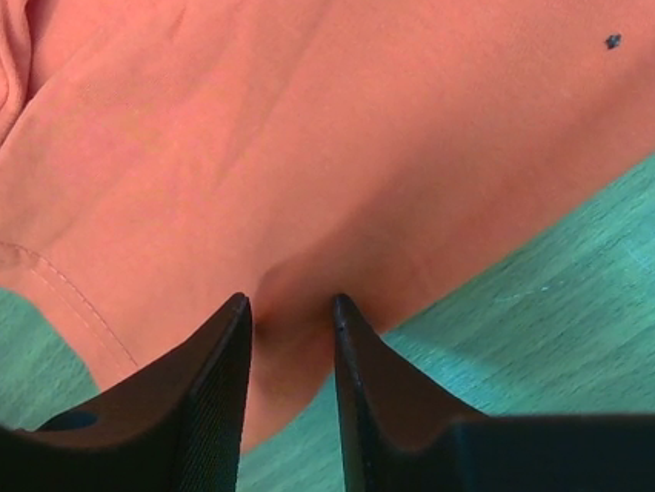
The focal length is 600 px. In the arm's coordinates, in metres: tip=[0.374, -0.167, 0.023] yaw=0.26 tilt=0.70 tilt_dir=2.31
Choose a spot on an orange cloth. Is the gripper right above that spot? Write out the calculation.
Orange cloth: pixel (192, 80)
Where the gripper would land: (296, 302)
Gap right in the image ≈ -0.026 m
Gap up in the image ≈ 0.055 m
Image right, in the arm's axes = (cos(yaw), sin(yaw)) = (cos(0.26), sin(0.26)) = (0.966, 0.257)
Image up, in the arm's axes = (-sin(yaw), cos(yaw)) = (-0.257, 0.966)
Move = gap right × image right + gap up × image up = -0.026 × (0.966, 0.257) + 0.055 × (-0.257, 0.966) = (-0.039, 0.046) m
Target = tip + move = (0.374, -0.167) + (-0.039, 0.046) = (0.335, -0.121) m
Length of the move = √((-0.039)² + 0.046²) = 0.060 m
Lined up (within 0.02 m)? 0.060 ≥ 0.02, so no
